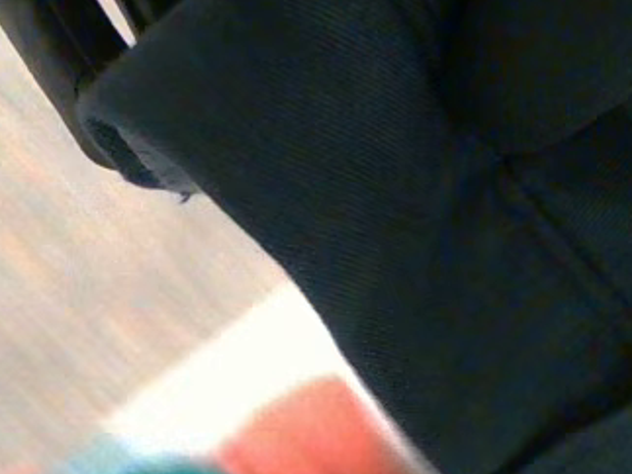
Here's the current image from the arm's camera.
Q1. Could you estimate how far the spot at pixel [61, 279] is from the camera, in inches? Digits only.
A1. 21

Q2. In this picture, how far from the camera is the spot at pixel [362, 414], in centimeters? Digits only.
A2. 38

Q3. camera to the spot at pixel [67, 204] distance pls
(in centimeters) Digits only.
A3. 52

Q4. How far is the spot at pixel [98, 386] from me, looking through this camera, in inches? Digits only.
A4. 22

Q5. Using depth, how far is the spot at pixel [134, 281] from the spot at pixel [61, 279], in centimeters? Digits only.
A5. 5

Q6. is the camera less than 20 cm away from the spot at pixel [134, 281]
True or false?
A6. False

